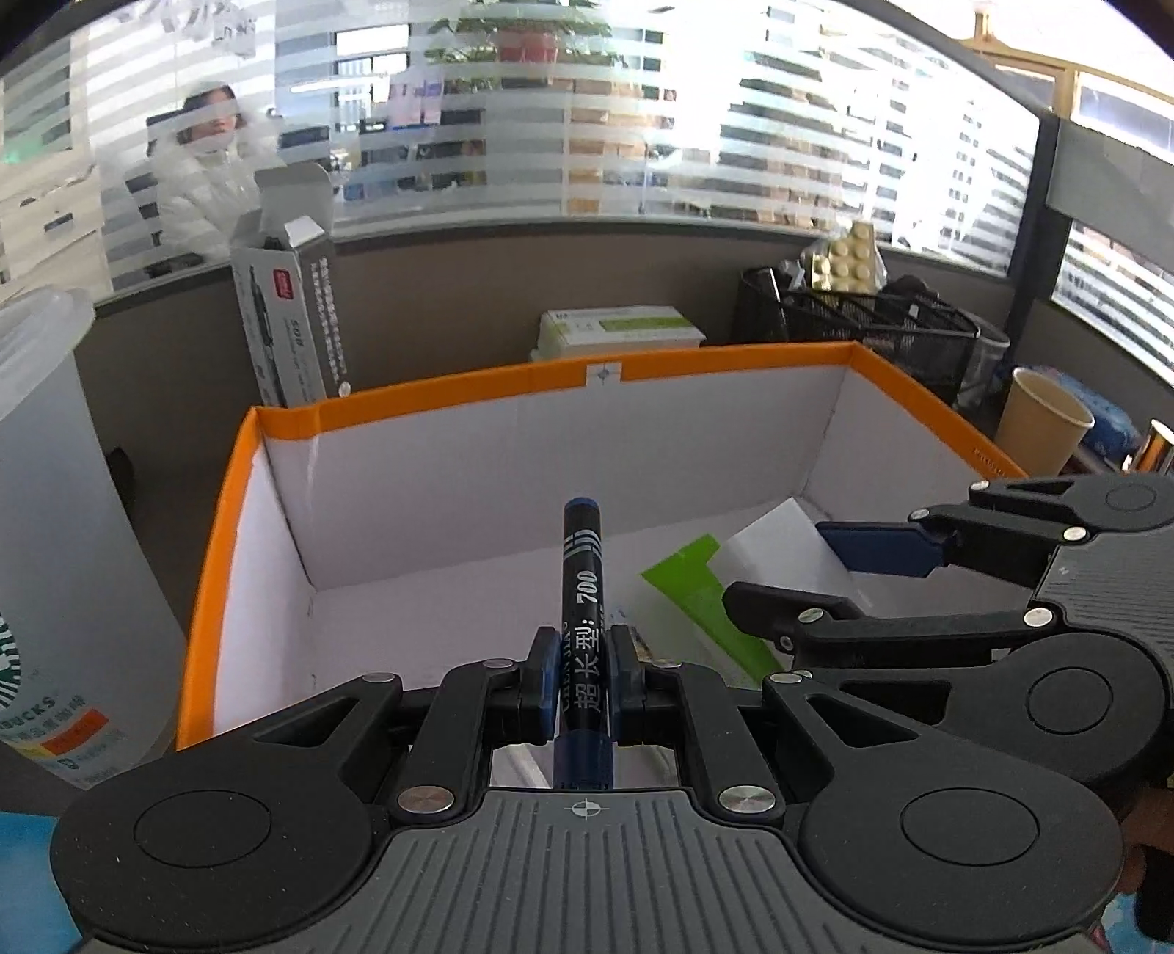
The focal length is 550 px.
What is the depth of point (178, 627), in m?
0.204
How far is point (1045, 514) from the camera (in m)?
0.125
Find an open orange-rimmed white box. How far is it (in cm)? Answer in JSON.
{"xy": [470, 390], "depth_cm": 20.3}
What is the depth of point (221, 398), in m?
0.301
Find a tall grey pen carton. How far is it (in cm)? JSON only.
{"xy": [290, 323], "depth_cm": 23.8}
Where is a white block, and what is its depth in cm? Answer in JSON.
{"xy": [778, 544], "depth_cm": 18.5}
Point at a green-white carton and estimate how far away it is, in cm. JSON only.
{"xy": [621, 331], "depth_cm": 32.8}
